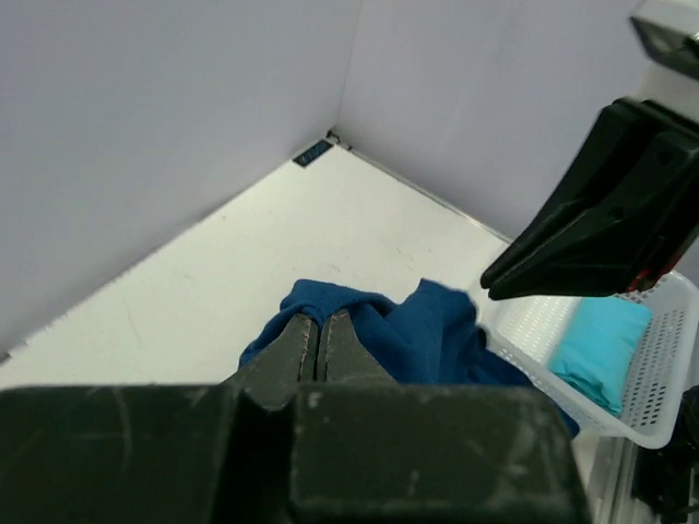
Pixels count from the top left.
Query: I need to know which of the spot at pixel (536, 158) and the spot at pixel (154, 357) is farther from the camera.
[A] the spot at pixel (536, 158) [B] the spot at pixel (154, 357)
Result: A
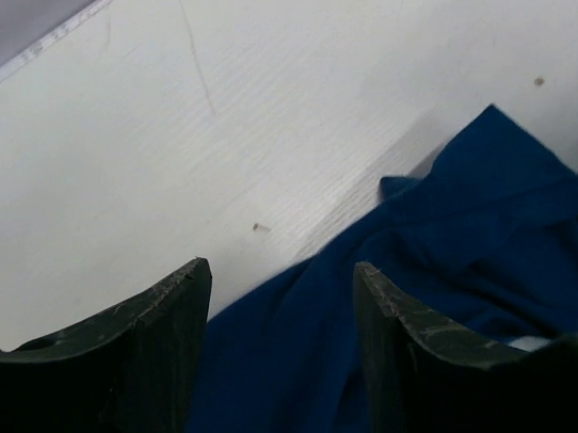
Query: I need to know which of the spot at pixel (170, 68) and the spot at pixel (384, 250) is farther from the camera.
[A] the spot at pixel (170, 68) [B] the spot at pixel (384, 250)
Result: A
